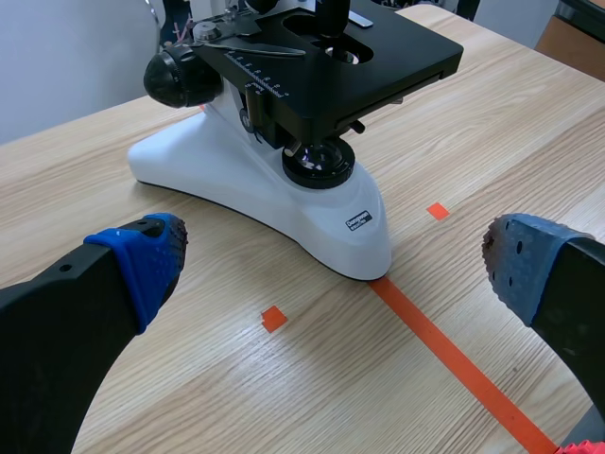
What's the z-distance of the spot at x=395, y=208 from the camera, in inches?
16.0 inches
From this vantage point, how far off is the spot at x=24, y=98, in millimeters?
1133 millimeters
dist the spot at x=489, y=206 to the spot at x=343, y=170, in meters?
0.195 meters
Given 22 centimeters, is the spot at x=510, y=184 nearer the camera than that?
No
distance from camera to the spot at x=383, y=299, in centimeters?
33.9 centimeters
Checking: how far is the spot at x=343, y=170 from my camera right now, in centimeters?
32.2 centimeters
